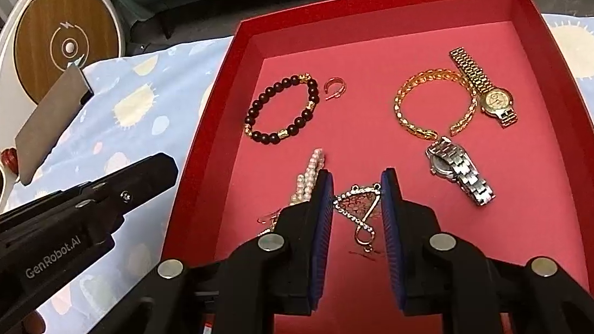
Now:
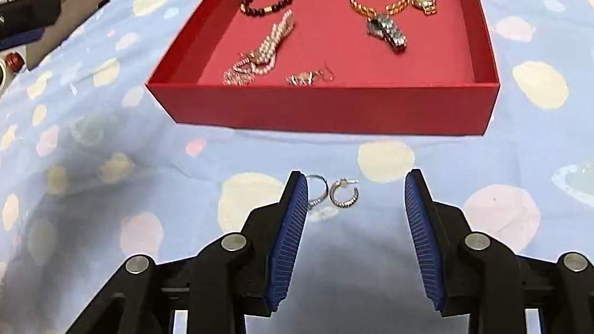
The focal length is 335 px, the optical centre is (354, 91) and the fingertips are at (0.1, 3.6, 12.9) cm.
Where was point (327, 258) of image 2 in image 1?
out of view
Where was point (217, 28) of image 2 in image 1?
[224, 159]
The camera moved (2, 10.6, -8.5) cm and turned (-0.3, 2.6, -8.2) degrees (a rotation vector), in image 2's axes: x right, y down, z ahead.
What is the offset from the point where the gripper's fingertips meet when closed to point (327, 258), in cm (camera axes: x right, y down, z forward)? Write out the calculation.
In image 1: out of view, so can't triangulate
Depth by eye ≈ 17.0 cm
Right of the camera ≈ -1.6 cm
Down from the camera ≈ 9.4 cm
Offset = (right, down, depth) − fingertips = (-1.6, 9.4, 17.0) − (0.1, 3.6, 12.9) = (-1.7, 5.8, 4.1) cm
Between the fingers? no
